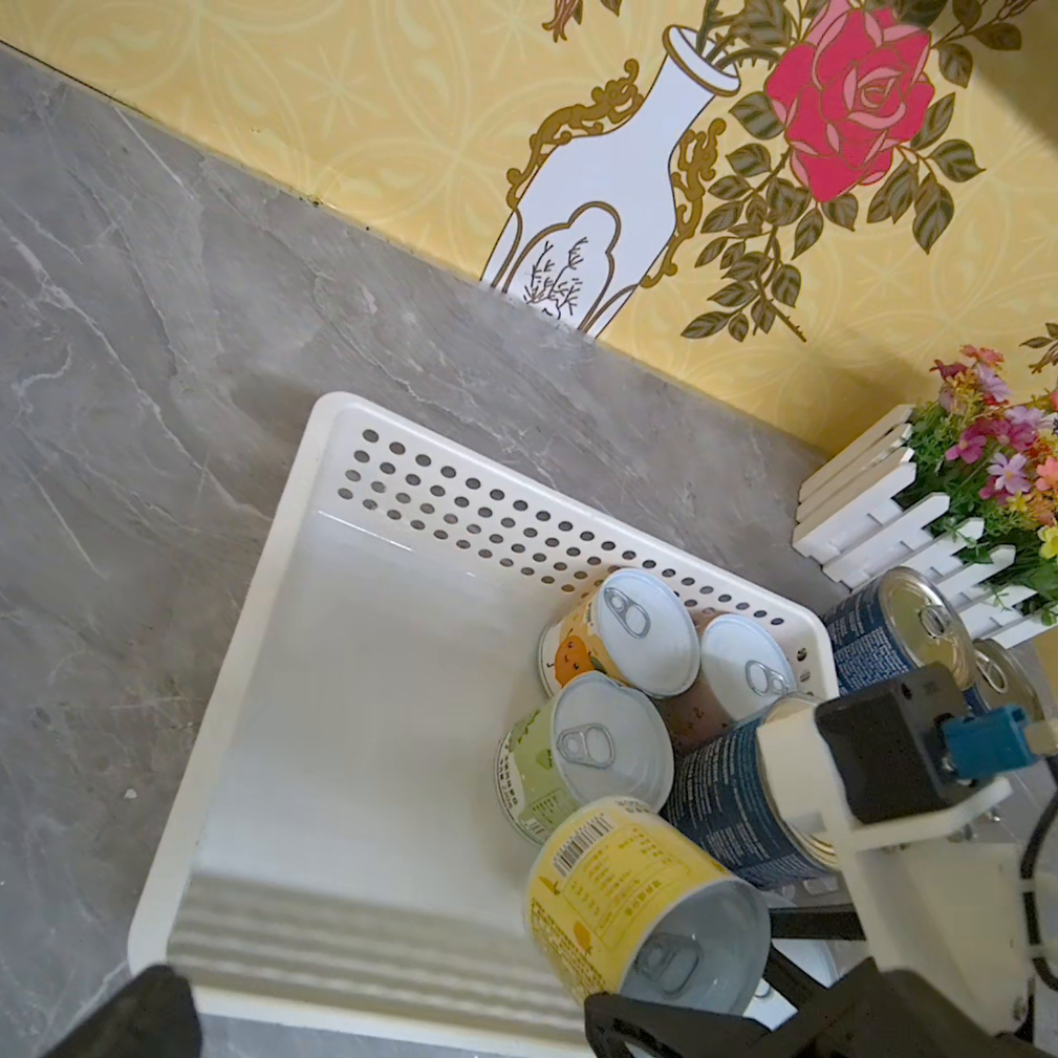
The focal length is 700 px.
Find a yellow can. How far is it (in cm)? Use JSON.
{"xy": [648, 924], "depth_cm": 24.7}
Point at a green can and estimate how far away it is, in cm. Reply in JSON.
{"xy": [591, 745], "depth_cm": 35.8}
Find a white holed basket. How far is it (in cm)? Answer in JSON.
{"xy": [333, 898], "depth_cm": 32.3}
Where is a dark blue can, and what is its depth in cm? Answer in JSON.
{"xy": [717, 805], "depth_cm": 35.8}
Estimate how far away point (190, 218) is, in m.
0.46
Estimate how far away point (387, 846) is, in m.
0.34
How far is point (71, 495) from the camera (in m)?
0.35
